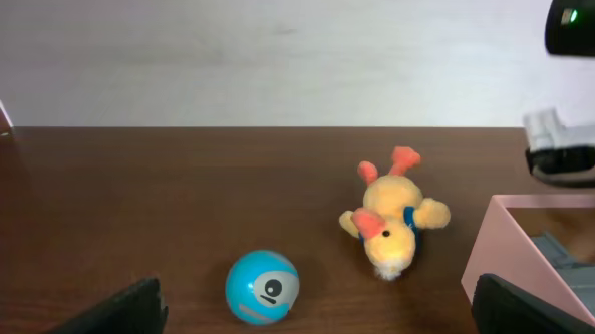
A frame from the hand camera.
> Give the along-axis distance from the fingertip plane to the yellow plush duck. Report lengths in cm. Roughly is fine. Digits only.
21
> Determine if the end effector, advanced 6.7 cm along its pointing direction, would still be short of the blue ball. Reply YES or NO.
YES
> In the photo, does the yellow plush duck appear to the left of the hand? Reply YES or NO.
NO
